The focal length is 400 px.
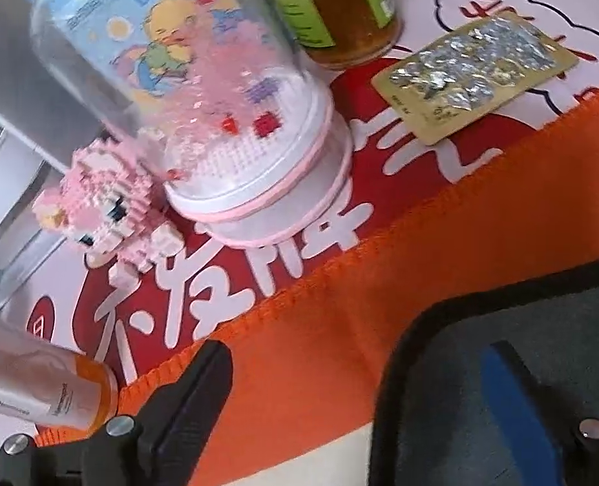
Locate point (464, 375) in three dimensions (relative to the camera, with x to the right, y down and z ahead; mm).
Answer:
(59, 49, 130)

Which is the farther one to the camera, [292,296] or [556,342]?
[292,296]

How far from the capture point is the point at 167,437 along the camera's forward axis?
0.228 ft

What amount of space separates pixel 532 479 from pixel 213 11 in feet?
0.65

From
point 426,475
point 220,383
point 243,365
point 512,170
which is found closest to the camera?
point 220,383

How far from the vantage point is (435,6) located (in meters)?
0.25

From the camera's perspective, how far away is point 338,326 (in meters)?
0.18

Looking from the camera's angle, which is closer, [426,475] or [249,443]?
[426,475]

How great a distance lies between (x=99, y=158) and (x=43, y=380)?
12.8 centimetres

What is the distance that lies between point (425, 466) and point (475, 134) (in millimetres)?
162

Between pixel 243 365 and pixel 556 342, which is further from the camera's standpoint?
pixel 243 365

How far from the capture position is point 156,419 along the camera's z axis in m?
0.07

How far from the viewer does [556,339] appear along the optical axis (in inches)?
4.89

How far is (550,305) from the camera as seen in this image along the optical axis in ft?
0.43

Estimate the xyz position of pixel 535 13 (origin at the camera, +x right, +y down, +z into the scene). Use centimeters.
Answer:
(16.0, -16.4, 20.9)

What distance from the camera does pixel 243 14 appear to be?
6.57 inches

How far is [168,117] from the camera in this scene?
0.591 ft

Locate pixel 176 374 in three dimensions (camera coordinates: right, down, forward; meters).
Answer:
(-0.070, 0.072, 0.207)

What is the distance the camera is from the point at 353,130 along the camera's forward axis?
0.23 meters

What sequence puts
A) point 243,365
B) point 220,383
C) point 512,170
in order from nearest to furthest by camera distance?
point 220,383
point 512,170
point 243,365

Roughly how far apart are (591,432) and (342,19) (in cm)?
24.1

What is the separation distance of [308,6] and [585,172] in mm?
179

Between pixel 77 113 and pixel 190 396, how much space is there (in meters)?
0.32
